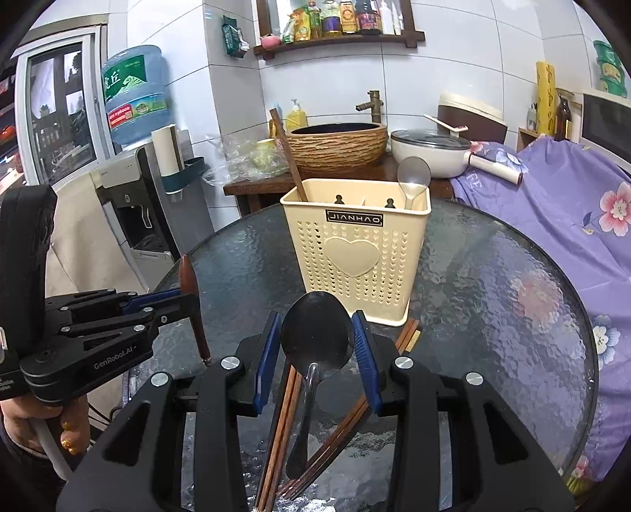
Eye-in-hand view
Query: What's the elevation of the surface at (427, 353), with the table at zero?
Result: 0.0 centimetres
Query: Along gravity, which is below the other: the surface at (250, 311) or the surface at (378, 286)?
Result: the surface at (250, 311)
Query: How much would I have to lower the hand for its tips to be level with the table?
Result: 13.9 centimetres
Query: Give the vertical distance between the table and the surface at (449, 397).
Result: 16.5 centimetres
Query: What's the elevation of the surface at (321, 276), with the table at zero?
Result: 6.3 centimetres
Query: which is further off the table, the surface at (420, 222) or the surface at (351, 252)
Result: the surface at (420, 222)
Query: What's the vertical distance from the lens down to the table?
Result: 24.3 centimetres
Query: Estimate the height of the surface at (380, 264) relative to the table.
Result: 9.4 centimetres
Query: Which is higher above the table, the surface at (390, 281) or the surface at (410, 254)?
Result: the surface at (410, 254)
